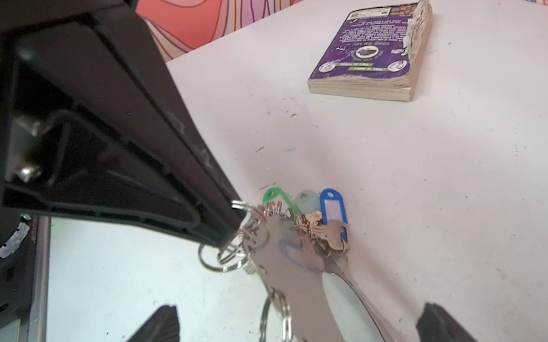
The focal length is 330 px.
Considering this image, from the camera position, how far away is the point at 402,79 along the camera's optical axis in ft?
1.15

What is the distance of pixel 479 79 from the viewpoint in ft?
1.20

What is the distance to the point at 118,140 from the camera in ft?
0.33

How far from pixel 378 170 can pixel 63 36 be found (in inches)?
10.95

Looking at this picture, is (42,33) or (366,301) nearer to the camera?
(42,33)

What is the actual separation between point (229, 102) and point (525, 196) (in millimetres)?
351

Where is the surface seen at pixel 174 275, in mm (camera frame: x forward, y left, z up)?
(298, 85, -82)

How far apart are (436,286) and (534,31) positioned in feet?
1.26

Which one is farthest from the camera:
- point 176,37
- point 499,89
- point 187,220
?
point 176,37

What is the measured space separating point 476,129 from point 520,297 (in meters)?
0.16

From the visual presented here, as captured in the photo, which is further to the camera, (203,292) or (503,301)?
(203,292)

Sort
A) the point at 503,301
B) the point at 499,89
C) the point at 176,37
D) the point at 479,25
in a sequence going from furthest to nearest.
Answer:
1. the point at 176,37
2. the point at 479,25
3. the point at 499,89
4. the point at 503,301

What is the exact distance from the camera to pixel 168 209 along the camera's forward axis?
0.404 ft

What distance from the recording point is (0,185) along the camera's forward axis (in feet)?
0.36

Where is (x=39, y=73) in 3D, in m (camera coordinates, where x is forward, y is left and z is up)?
(0.086, 0.060, 0.024)

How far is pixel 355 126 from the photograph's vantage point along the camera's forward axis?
365 millimetres

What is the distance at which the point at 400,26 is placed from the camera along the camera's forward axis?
0.43 meters

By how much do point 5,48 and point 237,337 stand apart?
22.2 centimetres

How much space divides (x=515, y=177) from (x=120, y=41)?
314 mm

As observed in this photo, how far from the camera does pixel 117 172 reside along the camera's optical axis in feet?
0.43

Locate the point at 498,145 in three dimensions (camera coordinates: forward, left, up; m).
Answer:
(0.300, -0.217, 0.023)

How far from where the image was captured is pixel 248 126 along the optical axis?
40.9 centimetres
